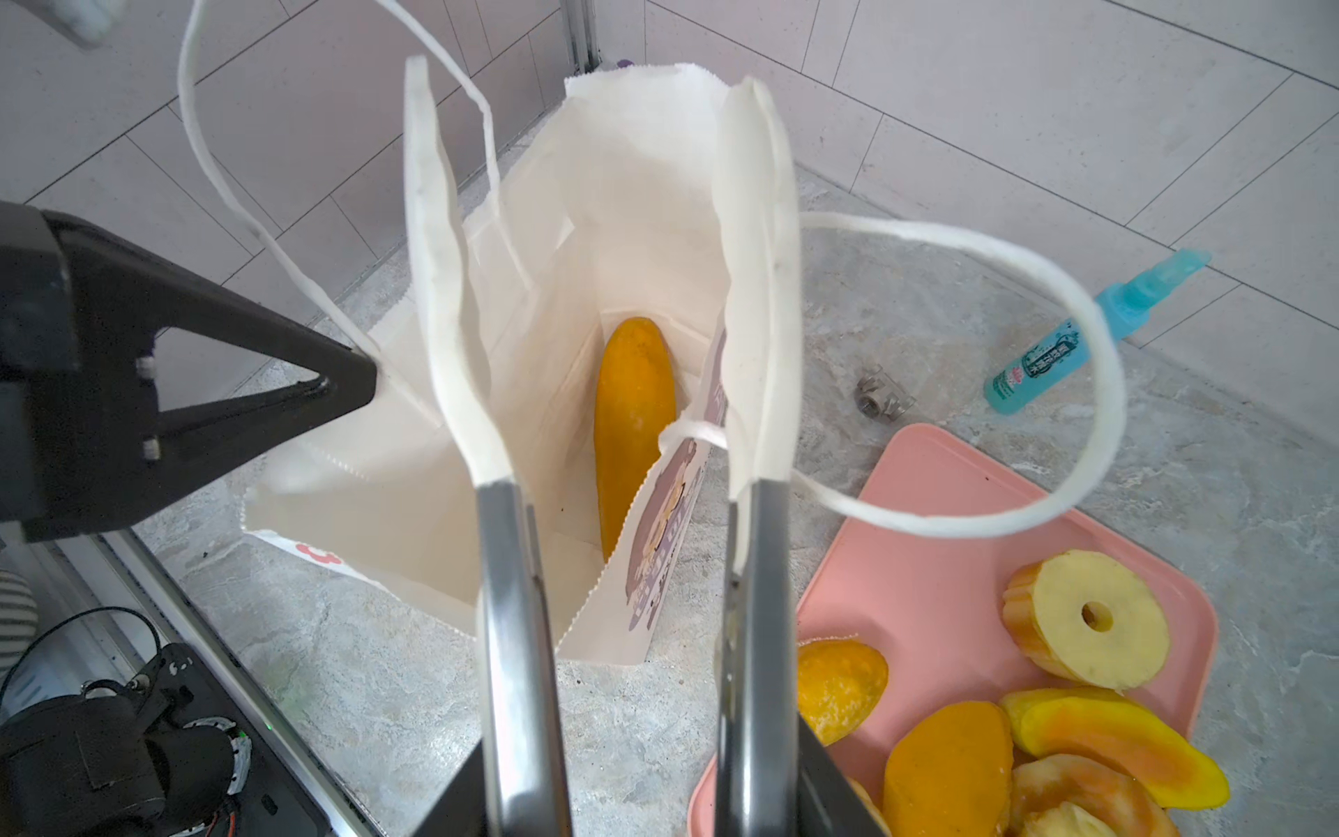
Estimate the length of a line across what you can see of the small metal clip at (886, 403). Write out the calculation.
True span ≈ 5.1 cm
Opposite edges: (859, 378), (901, 418)
Span in the image = √((901 − 859)² + (418 − 378)²) = 58 px
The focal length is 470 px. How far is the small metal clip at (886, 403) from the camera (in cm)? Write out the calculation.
Distance from the camera = focal length × true span / span in the image = 470 × 5.1 / 58 = 41.3 cm
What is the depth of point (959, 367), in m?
0.456
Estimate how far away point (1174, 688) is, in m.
0.358
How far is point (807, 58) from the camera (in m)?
0.488
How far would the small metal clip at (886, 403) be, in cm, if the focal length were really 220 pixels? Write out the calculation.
Distance from the camera = focal length × true span / span in the image = 220 × 5.1 / 58 = 19.3 cm
